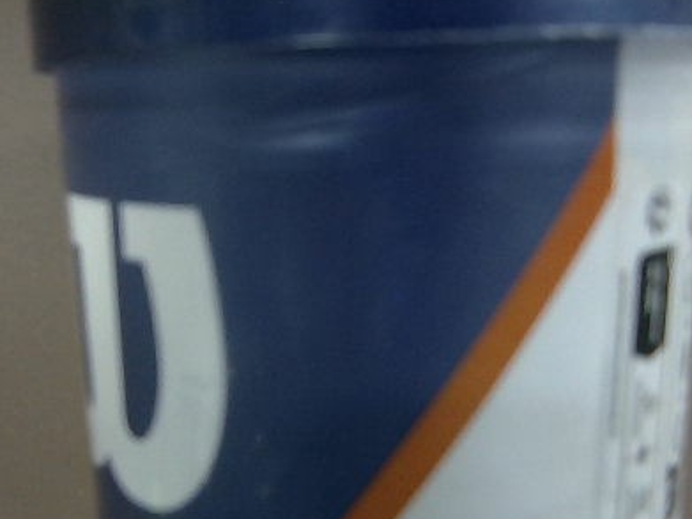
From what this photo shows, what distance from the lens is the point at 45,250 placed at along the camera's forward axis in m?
0.167

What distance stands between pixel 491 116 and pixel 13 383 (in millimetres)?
124

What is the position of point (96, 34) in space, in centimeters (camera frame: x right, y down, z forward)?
(-2.7, -2.4, 8.7)

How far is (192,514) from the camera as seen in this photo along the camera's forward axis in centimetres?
9.1

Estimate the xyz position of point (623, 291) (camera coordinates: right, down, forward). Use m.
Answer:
(0.036, 0.004, 0.110)

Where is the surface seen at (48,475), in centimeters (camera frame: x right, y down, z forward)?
(-6.2, 4.5, 16.7)

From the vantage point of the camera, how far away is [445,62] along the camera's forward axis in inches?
3.14

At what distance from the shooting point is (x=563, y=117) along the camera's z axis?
8.5 centimetres

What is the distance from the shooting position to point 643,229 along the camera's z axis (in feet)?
0.385

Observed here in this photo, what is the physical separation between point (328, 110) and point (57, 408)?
0.115 meters

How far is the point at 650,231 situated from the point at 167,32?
74 millimetres

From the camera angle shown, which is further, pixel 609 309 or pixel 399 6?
pixel 609 309

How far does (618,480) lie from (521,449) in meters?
0.039

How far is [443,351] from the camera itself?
84 mm

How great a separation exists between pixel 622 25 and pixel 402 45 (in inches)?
1.00

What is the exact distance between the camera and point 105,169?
0.091m

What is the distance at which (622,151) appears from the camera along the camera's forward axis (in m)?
0.110

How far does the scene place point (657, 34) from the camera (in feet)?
0.361

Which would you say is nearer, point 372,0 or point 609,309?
point 372,0
